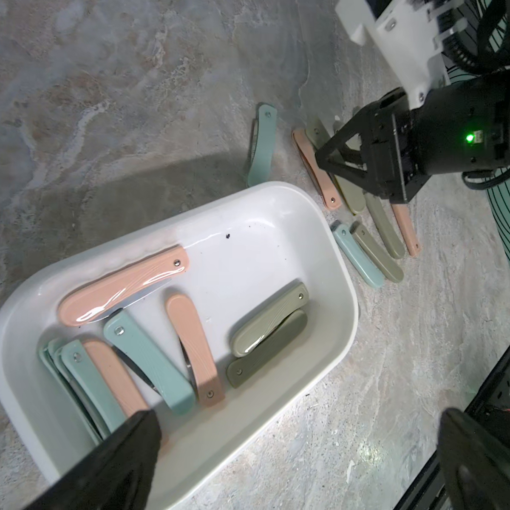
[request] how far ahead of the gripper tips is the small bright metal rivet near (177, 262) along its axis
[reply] 162 mm
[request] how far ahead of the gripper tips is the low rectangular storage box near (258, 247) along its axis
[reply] 212 mm
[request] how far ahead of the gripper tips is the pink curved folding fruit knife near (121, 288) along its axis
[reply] 130 mm
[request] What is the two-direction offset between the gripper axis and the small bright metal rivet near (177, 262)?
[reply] left by 103 mm; down by 27 mm
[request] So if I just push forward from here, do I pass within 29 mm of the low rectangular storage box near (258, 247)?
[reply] no
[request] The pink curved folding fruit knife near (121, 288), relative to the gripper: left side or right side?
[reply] left
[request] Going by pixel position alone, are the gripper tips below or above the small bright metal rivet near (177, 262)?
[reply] below
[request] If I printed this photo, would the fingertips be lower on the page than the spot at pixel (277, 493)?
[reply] no
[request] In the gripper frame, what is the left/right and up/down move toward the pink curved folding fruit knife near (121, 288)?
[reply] left by 137 mm; down by 33 mm
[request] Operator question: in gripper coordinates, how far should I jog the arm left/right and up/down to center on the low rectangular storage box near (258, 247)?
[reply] left by 38 mm; down by 37 mm
